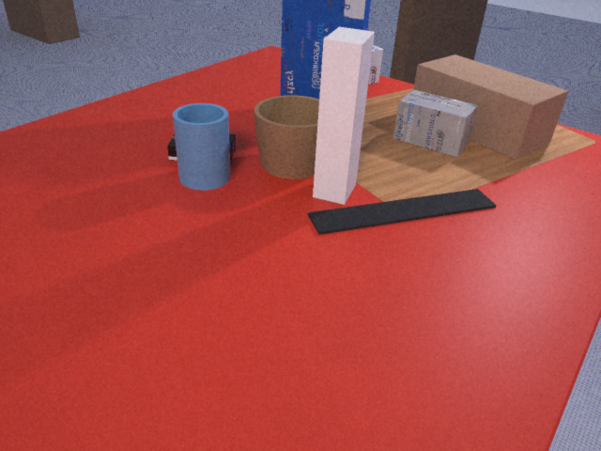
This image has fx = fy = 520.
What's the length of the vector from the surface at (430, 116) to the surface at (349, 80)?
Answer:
roughly 18.6 cm
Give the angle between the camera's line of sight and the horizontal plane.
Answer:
roughly 35 deg
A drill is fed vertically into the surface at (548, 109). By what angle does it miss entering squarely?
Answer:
roughly 90 deg
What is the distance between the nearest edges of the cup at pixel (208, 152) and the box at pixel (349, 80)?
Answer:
roughly 8.8 cm
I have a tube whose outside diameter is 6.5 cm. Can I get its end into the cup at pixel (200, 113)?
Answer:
no
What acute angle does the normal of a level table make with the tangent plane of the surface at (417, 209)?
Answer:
roughly 90 deg
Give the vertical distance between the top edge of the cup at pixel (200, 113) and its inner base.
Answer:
roughly 6.6 cm
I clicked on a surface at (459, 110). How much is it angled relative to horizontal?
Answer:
roughly 1 deg
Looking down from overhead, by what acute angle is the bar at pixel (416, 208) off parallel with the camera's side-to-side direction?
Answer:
roughly 18 deg
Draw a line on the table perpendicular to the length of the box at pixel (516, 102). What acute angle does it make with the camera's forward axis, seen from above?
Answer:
roughly 50 deg
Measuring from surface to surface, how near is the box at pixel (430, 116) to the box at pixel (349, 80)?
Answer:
roughly 12.4 cm
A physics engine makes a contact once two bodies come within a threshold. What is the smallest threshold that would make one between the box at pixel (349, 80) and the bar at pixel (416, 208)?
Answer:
roughly 0.8 cm
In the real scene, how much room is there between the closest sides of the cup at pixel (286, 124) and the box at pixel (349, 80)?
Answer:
roughly 0.5 cm
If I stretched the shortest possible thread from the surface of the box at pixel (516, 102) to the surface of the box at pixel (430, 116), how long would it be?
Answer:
roughly 0.9 cm
